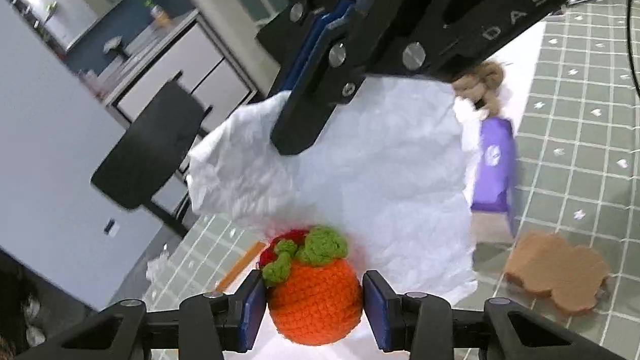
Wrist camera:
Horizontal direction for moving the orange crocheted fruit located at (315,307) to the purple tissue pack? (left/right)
right
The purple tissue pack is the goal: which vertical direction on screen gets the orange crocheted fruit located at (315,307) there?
up
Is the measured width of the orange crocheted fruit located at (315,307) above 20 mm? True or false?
True.
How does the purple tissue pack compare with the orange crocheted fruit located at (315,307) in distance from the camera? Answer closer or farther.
farther
